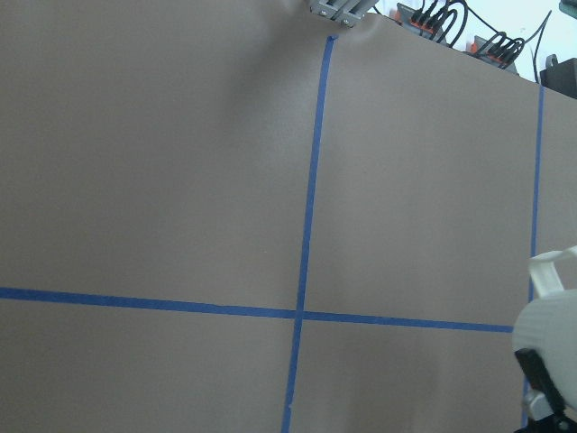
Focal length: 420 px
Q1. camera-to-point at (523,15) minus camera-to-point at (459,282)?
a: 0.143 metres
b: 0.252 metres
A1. b

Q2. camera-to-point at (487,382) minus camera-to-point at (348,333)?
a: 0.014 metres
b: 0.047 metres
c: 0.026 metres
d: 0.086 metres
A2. d

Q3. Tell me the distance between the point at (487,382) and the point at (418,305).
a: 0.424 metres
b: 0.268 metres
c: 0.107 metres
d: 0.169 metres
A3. d

